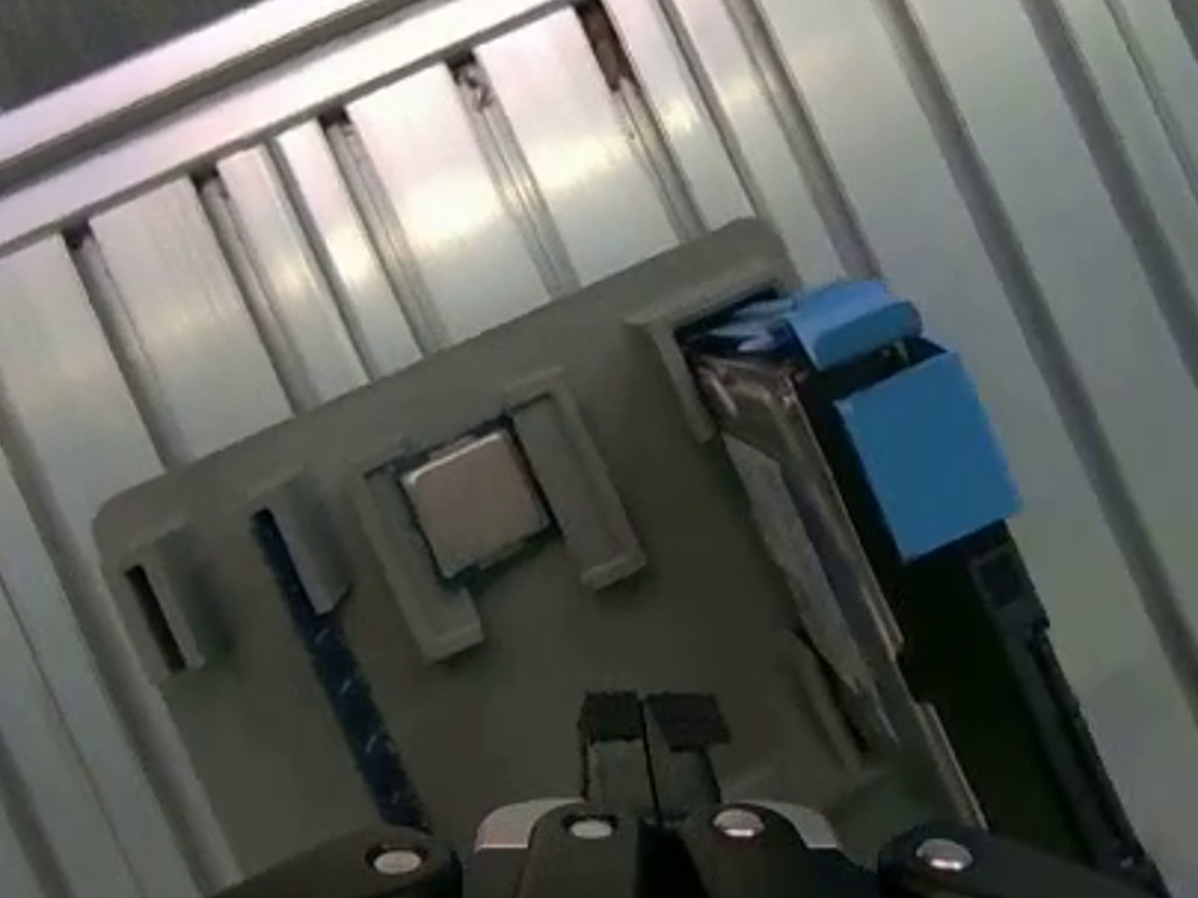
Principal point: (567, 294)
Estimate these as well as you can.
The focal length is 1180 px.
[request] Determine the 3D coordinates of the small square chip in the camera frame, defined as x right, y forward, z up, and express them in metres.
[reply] (-0.024, 0.317, -0.057)
